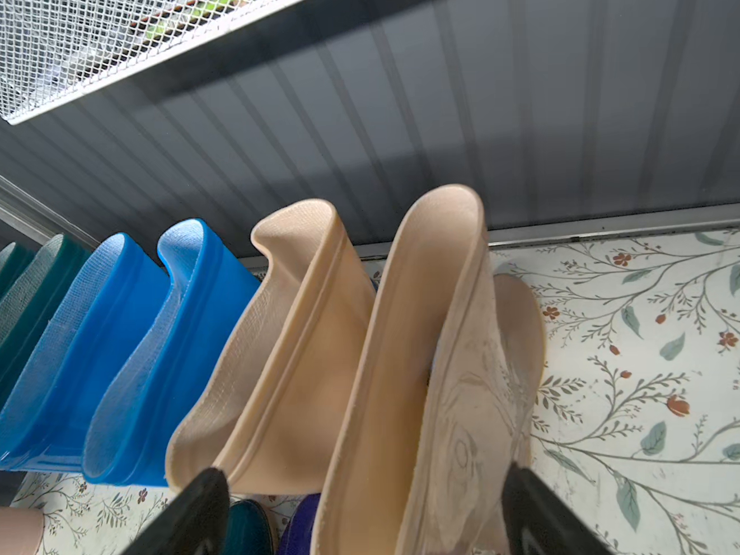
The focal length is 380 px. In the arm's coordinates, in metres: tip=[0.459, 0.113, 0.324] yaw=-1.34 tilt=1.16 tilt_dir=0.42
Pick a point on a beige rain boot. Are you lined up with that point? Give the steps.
Beige rain boot: at (261, 425)
Going straight down, the gripper lands at: (425, 517)
Error right in the picture ≈ -0.076 m
Error up in the picture ≈ 0.037 m
Picture right, in the arm's axes = (cos(yaw), sin(yaw)) = (cos(-1.34), sin(-1.34)) = (0.229, -0.973)
Picture up, in the arm's axes = (-sin(yaw), cos(yaw)) = (0.973, 0.229)
Move = error right · picture right + error up · picture up = -0.076 · (0.229, -0.973) + 0.037 · (0.973, 0.229) = (0.019, 0.082) m
Goal = tip + move = (0.459, 0.113) + (0.019, 0.082) = (0.478, 0.195) m
Distance to move = √(0.019² + 0.082²) = 0.084 m
Lined up (within 0.02 m)? 0.084 ≥ 0.02, so no
